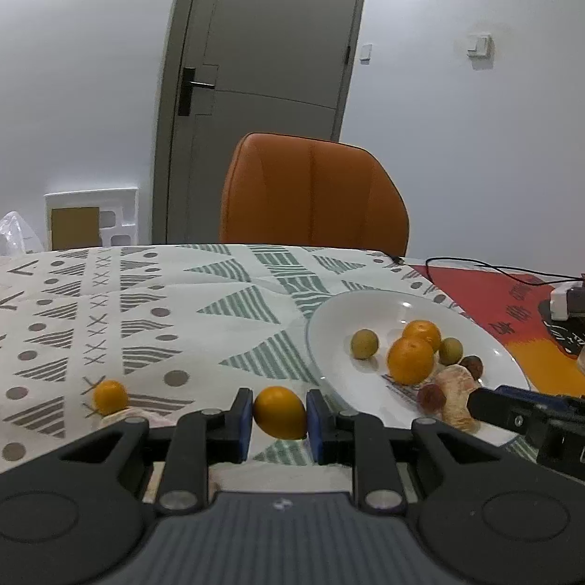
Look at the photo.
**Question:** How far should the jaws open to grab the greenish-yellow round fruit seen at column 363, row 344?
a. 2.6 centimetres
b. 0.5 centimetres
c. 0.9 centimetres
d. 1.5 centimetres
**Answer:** a

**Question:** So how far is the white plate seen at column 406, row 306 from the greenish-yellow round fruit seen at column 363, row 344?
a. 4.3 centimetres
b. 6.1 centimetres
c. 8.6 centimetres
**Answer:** c

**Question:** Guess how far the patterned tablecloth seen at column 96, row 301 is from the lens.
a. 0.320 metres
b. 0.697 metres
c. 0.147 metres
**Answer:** a

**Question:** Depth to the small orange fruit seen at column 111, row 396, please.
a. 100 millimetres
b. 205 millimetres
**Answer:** b

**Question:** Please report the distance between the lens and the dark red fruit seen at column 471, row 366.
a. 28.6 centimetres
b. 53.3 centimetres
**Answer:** a

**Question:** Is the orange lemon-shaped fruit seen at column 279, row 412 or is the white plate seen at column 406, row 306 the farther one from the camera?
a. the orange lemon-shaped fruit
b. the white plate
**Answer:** b

